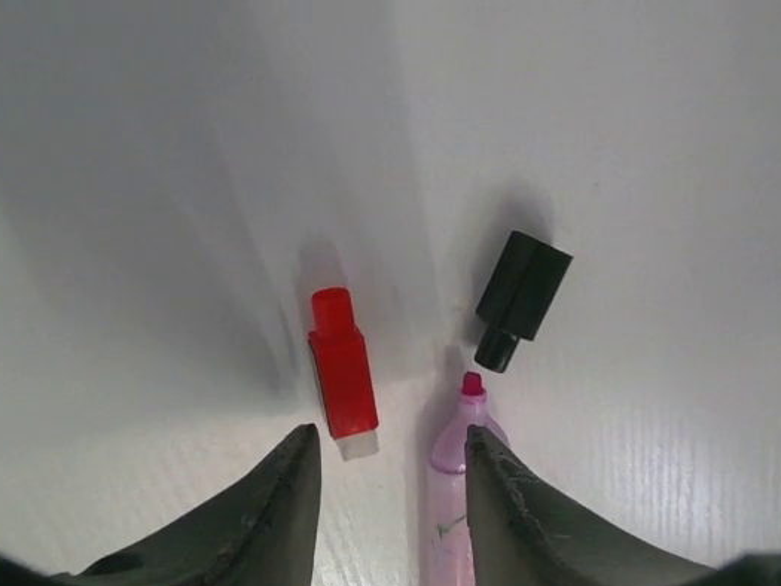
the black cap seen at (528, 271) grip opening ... 1.5 centimetres
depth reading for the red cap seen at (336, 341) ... 14.5 centimetres
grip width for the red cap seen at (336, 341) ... 1.1 centimetres
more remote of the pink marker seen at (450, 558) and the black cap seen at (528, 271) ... The pink marker
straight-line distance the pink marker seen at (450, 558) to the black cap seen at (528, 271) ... 8.5 centimetres
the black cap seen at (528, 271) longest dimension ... 3.4 centimetres
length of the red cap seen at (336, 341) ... 3.5 centimetres
